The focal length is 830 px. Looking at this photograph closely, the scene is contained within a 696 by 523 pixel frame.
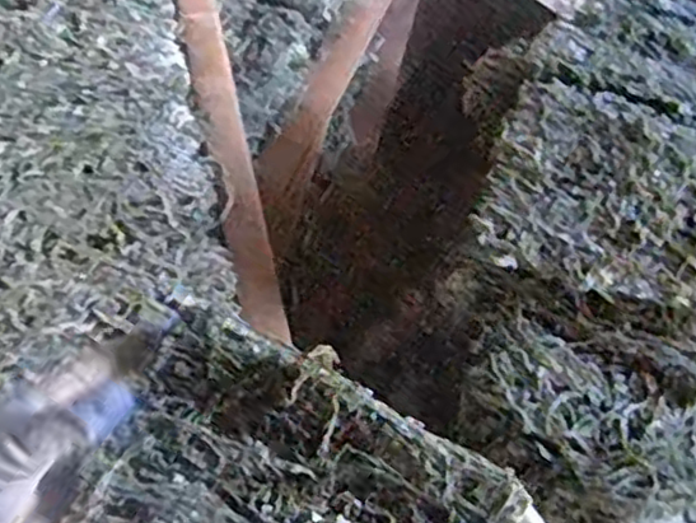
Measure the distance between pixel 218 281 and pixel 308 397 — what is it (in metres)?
0.17

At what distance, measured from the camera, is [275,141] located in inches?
27.72

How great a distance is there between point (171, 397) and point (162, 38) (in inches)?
13.81

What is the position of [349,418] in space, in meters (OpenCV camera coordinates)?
(0.001, 0.084, 0.439)

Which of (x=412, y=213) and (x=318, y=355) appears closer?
(x=318, y=355)

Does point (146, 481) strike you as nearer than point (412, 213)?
Yes

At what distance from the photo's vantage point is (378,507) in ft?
1.41

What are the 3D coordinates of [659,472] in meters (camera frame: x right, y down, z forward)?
(0.209, 0.142, 0.532)

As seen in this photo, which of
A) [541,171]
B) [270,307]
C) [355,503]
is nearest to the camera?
[355,503]

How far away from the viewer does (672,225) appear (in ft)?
1.76

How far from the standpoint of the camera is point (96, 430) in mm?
397

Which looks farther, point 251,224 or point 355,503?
point 251,224

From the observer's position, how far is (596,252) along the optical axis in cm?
53.5

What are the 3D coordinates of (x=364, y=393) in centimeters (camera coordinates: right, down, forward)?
(0.9, 7.2, 44.7)

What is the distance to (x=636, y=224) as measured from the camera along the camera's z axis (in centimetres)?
53.5

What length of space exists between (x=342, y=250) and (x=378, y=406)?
30.2 centimetres

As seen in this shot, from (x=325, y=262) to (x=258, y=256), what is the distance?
13.2cm

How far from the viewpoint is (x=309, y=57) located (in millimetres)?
745

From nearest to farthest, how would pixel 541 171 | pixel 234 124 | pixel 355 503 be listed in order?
1. pixel 355 503
2. pixel 541 171
3. pixel 234 124

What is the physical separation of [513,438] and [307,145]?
0.30 m

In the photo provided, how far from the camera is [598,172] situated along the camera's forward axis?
53.5 cm

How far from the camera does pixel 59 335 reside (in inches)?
21.98

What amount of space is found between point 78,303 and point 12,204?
0.304 ft
